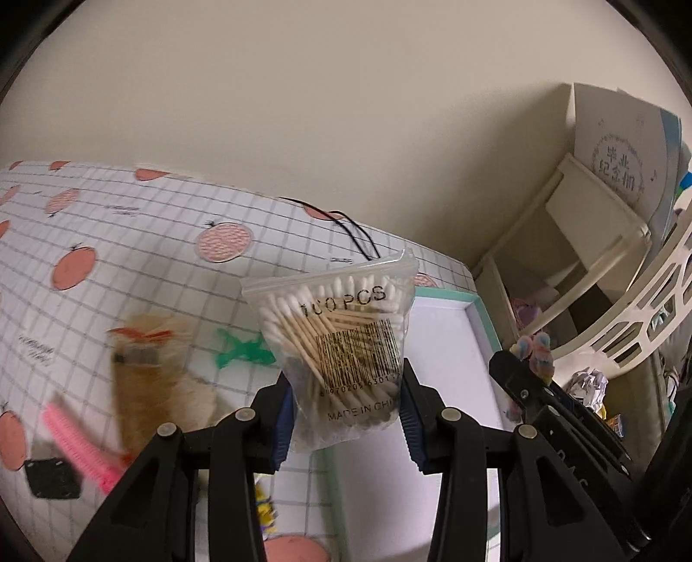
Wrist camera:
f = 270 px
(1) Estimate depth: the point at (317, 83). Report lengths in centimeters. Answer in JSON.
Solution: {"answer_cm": 28.3}
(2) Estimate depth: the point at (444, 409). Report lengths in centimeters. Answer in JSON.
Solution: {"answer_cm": 7.8}
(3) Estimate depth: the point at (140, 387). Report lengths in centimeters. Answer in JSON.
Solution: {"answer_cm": 11.9}
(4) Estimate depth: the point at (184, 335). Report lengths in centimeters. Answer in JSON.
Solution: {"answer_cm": 20.2}
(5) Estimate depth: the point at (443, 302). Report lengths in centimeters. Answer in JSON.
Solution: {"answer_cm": 32.5}
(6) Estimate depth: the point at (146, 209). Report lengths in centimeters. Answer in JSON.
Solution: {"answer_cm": 26.0}
